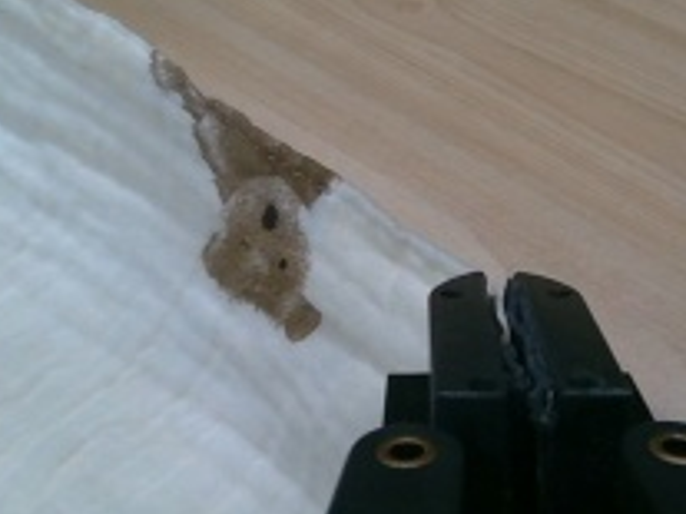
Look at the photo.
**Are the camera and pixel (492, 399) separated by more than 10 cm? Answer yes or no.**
No.

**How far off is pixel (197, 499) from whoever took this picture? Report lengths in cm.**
15.1 cm.

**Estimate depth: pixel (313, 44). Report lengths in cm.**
23.6 cm.

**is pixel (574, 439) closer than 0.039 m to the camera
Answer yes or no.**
No.

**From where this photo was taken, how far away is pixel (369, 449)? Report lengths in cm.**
7.0 cm.

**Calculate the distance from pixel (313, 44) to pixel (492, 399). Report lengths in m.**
0.184 m.

